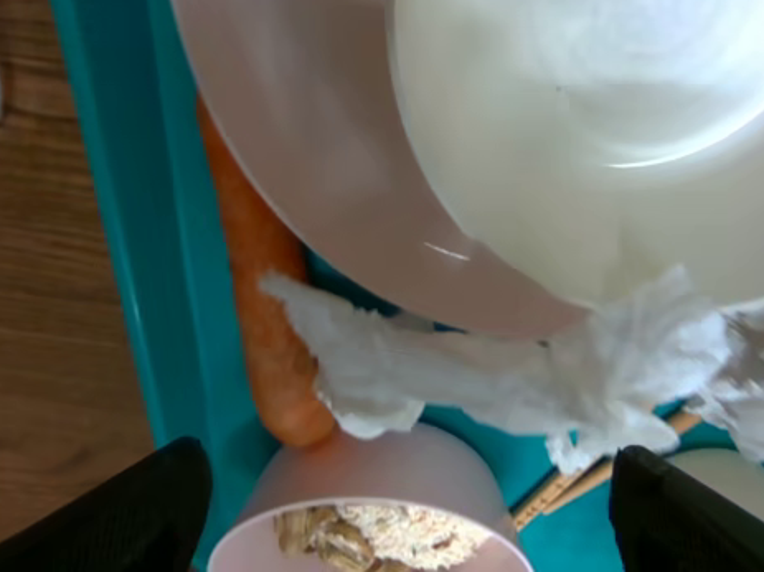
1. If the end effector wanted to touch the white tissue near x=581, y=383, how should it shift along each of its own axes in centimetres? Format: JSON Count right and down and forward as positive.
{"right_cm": 3.7, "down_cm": -0.1, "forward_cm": 2.3}
